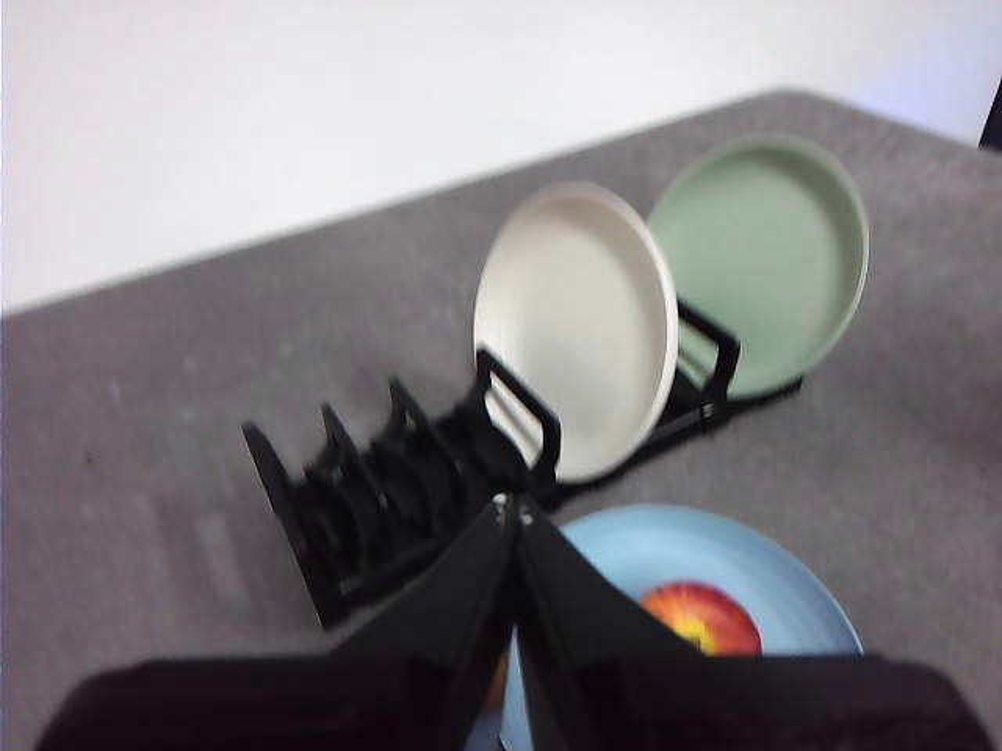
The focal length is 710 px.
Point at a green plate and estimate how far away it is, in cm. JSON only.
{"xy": [760, 222], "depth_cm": 56.2}
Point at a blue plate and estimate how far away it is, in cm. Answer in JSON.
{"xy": [642, 546], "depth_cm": 46.5}
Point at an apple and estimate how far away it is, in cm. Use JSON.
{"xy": [697, 610], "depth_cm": 37.0}
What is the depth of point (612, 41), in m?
0.923
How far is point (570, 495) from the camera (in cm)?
50.4
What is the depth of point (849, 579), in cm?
45.2
